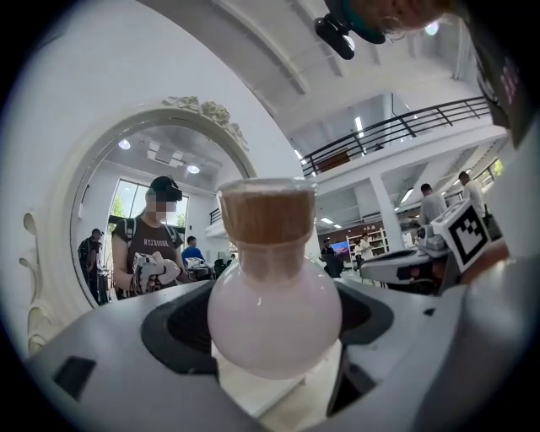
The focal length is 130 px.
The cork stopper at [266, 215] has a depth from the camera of 6.3 cm.
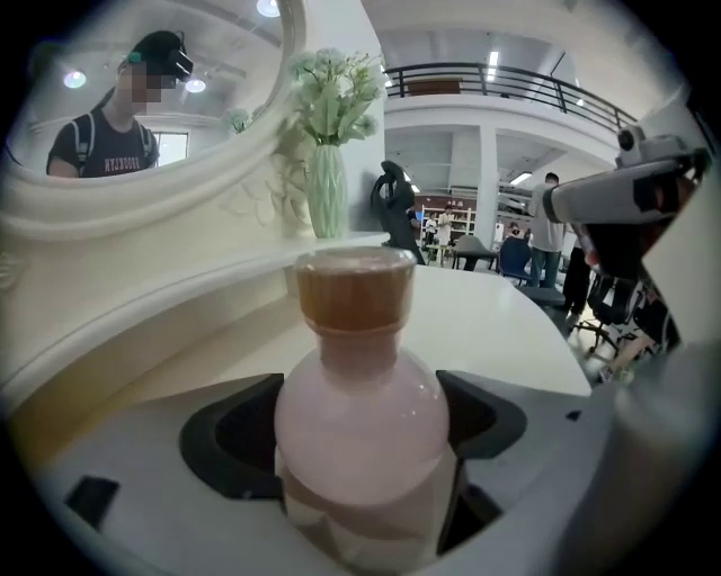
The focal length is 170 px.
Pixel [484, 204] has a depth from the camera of 178.2 cm.
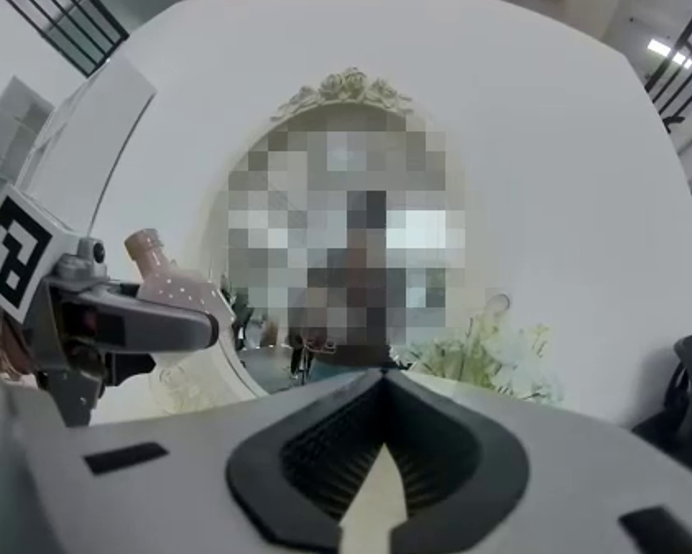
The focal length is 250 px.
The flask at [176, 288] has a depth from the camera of 17.2 cm.
